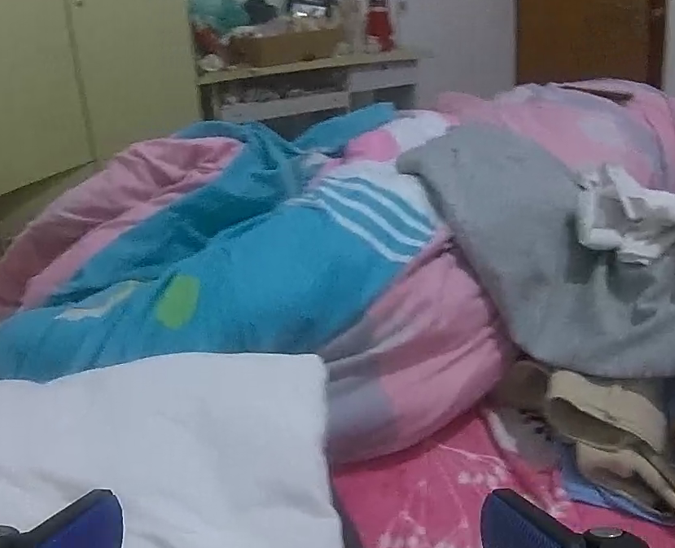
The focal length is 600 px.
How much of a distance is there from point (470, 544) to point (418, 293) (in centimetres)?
22.9

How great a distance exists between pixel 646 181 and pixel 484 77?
5.415 feet

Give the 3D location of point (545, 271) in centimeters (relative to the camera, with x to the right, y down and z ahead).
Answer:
(21.1, -0.6, 60.2)

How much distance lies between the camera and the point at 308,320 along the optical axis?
514 millimetres

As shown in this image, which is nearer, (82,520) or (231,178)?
(82,520)

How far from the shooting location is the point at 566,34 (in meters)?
2.184

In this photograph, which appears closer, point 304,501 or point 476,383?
point 304,501

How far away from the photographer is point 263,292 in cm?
51.0

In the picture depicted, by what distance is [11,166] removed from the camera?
1.478 metres

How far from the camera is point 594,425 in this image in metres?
0.518

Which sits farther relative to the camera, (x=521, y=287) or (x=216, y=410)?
(x=521, y=287)

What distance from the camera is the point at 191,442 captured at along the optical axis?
38.8 cm

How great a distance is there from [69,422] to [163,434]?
0.260ft

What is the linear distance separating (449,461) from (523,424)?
0.094 m

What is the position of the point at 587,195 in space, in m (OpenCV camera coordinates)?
(0.277, -0.094, 0.642)

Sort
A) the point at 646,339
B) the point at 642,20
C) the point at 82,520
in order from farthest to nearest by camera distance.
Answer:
the point at 642,20 > the point at 646,339 > the point at 82,520

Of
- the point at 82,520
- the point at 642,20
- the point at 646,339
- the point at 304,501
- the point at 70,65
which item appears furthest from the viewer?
the point at 642,20

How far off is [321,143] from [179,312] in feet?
1.358

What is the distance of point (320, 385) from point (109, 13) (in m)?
1.441

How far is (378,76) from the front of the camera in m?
1.919

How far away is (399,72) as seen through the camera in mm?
1958

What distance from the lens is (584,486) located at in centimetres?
51.6

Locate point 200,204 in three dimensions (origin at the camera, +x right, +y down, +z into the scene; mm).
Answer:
(-131, -69, 583)
